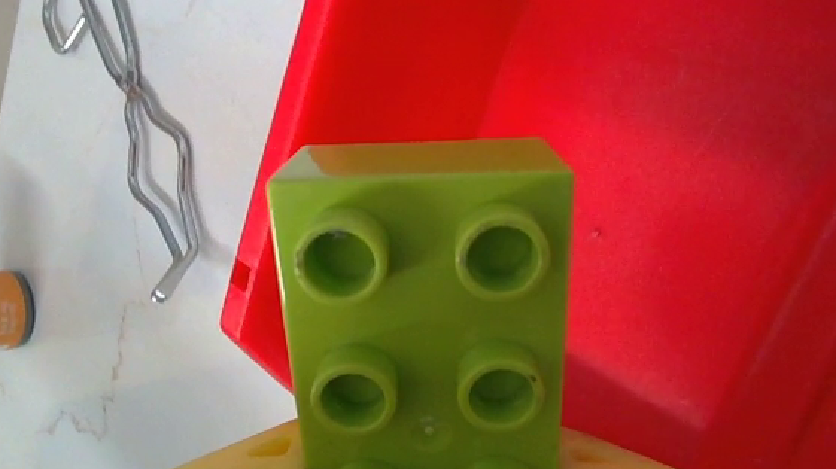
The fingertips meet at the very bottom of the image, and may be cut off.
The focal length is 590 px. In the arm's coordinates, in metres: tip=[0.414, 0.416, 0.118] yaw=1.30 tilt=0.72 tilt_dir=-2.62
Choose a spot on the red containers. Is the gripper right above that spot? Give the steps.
Red containers: pixel (669, 155)
Spot straight below the gripper: (606, 362)
Error right in the image ≈ 0.019 m
Error up in the image ≈ 0.059 m
Image right, in the arm's axes = (cos(yaw), sin(yaw)) = (cos(1.30), sin(1.30)) = (0.267, 0.964)
Image up, in the arm's axes = (-sin(yaw), cos(yaw)) = (-0.964, 0.267)
Move = error right × image right + error up × image up = 0.019 × (0.267, 0.964) + 0.059 × (-0.964, 0.267) = (-0.052, 0.034) m
Goal = tip + move = (0.414, 0.416) + (-0.052, 0.034) = (0.362, 0.450) m
Distance to move = √((-0.052)² + 0.034²) = 0.062 m
Lined up (within 0.02 m)? 0.062 ≥ 0.02, so no
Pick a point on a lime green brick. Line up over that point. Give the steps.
Lime green brick: pixel (423, 364)
Spot straight below the gripper: (606, 362)
Error right in the image ≈ 0.014 m, after correcting for the viewing angle (in raw pixels, the point is left of the landing spot)
Error up in the image ≈ 0.020 m
Image right, in the arm's axes = (cos(yaw), sin(yaw)) = (cos(1.30), sin(1.30)) = (0.267, 0.964)
Image up, in the arm's axes = (-sin(yaw), cos(yaw)) = (-0.964, 0.267)
Move = error right × image right + error up × image up = 0.014 × (0.267, 0.964) + 0.020 × (-0.964, 0.267) = (-0.016, 0.019) m
Goal = tip + move = (0.414, 0.416) + (-0.016, 0.019) = (0.398, 0.435) m
Distance to move = √((-0.016)² + 0.019²) = 0.025 m
Already lined up (within 0.02 m)? 0.025 ≥ 0.02, so no
